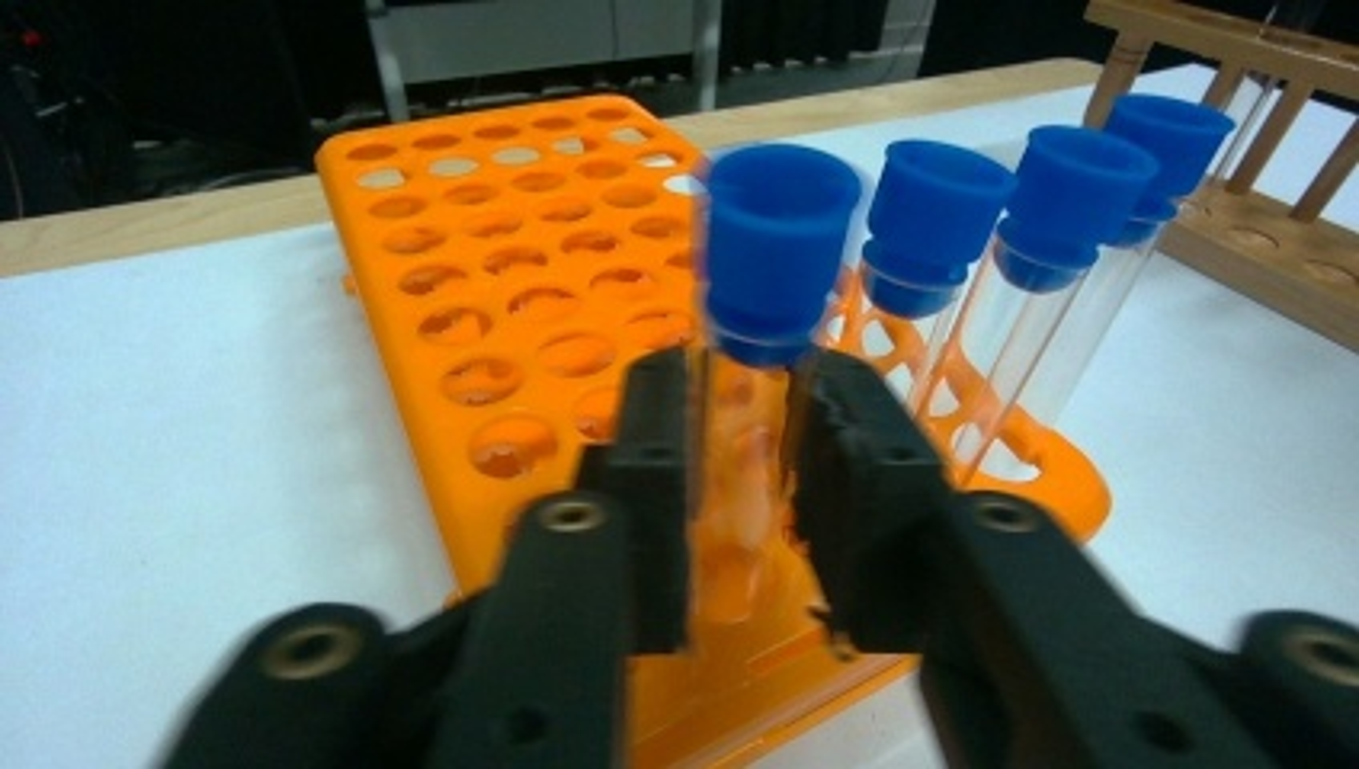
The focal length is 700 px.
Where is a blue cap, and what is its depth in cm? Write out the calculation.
Position in the image: (786, 190)
Edge pixels: (771, 362), (788, 144)
Size in pixels = √((788 - 771)² + (362 - 144)²) = 219 px
True size ≈ 2.0 cm
Distance from the camera = focal length · true size / size in pixels = 700 · 2.0 / 219 = 6.4 cm
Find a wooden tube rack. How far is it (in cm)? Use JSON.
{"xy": [1258, 241], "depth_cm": 29.1}
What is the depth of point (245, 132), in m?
1.448
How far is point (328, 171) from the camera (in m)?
0.231
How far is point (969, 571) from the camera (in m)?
0.063
